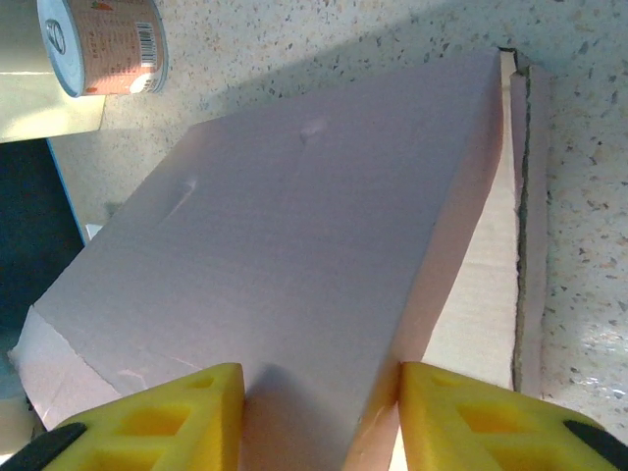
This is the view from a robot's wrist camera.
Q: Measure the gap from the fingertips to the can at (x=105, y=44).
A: 10.9 in.
